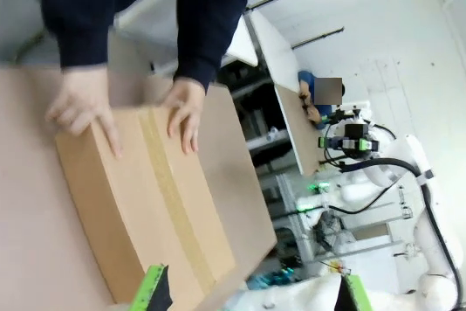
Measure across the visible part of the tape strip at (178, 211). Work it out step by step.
True size ≈ 32.7 cm
Endpoints: (145, 120), (207, 291)
Apparent size = sqrt((207 - 145)^2 + (291 - 120)^2) = 182 px
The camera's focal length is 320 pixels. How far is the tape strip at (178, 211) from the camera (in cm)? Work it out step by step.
Distance = focal length * true size / apparent size = 320 * 32.7 / 182 = 57.5 cm
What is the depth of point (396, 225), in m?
2.78
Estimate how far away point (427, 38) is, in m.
2.44
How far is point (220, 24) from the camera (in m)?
0.55
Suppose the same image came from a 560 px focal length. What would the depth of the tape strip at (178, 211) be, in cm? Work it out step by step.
Distance = focal length * true size / apparent size = 560 * 32.7 / 182 = 100.6 cm
